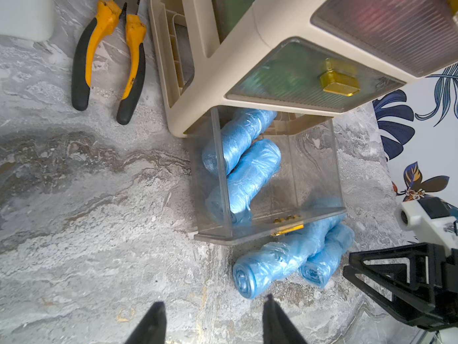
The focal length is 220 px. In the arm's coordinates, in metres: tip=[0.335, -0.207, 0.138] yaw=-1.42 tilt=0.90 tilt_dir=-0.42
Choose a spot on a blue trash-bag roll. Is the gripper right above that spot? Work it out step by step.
Blue trash-bag roll: pixel (322, 264)
Spot straight below the gripper: (137, 281)
Offset right in the picture ≈ 0.220 m
Offset up in the picture ≈ 0.009 m
Picture right, in the arm's axes = (cos(yaw), sin(yaw)) = (cos(-1.42), sin(-1.42)) = (0.150, -0.989)
Picture up, in the arm's axes = (-sin(yaw), cos(yaw)) = (0.989, 0.150)
Move = offset right × picture right + offset up × picture up = 0.220 × (0.150, -0.989) + 0.009 × (0.989, 0.150) = (0.042, -0.216) m
Goal = tip + move = (0.335, -0.207) + (0.042, -0.216) = (0.377, -0.423) m
Distance to move = √(0.042² + (-0.216)²) = 0.220 m
Lined up (within 0.02 m)? 0.220 ≥ 0.02, so no
